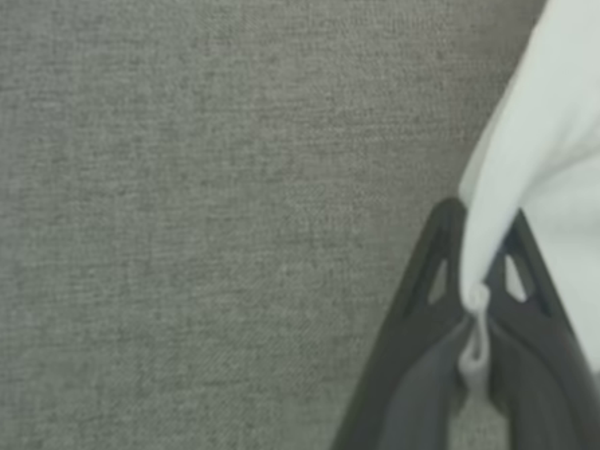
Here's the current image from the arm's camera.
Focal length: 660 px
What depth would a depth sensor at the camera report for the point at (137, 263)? 15.7 cm
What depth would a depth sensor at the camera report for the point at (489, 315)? 7.9 cm
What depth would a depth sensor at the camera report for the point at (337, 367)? 14.8 cm
